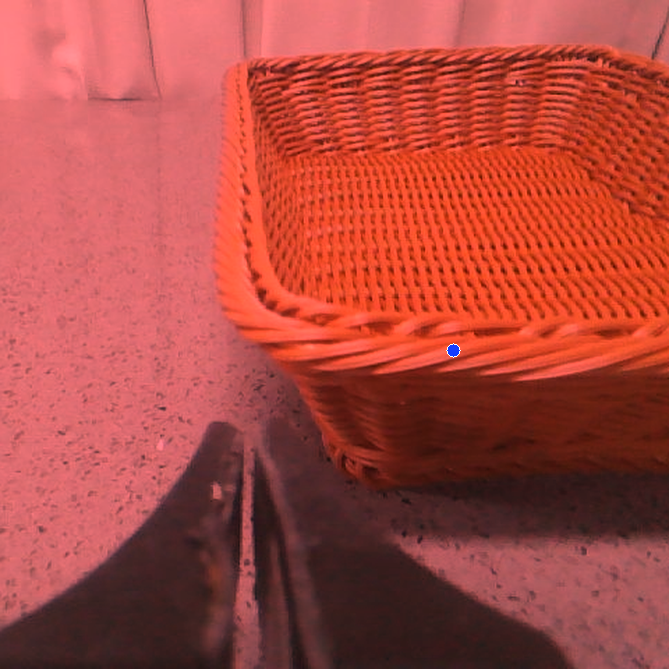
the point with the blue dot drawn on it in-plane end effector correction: right: 2in, up: 0in
